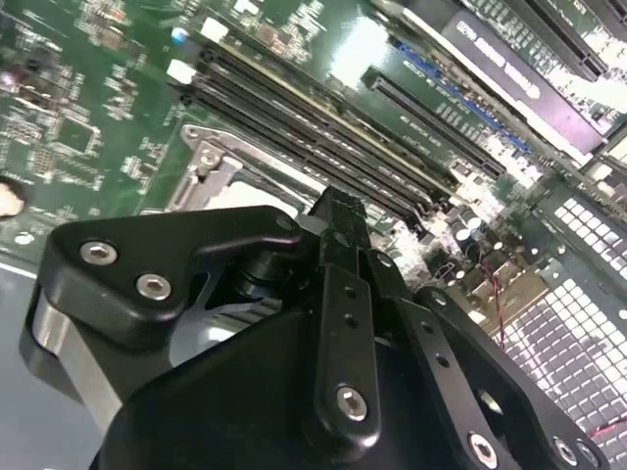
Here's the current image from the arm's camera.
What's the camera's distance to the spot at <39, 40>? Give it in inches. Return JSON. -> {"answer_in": 6}
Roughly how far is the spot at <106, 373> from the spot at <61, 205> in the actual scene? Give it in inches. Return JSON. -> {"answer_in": 7}
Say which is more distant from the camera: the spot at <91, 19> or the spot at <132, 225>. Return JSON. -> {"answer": "spot at <91, 19>"}
